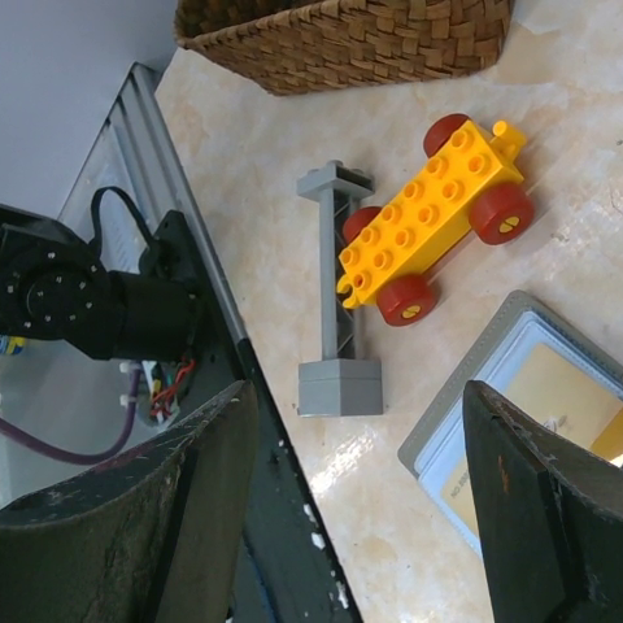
How far to go forward till I'm level with the basket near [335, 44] in centimetres? A rough figure will do.
Answer:
20 cm
Whether the basket is to the gripper's right. (yes/no)
Answer:
No
